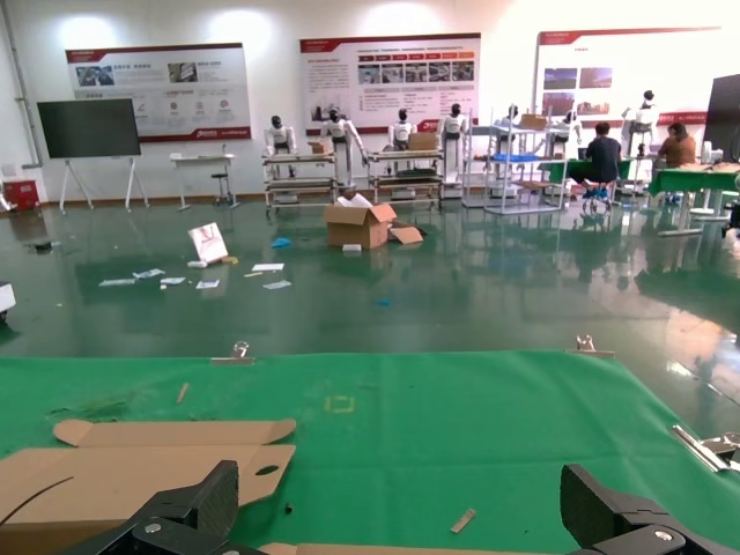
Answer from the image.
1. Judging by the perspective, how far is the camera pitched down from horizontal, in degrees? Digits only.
17
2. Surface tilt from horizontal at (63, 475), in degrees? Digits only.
16
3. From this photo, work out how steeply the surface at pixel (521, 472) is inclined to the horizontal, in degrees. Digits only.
0
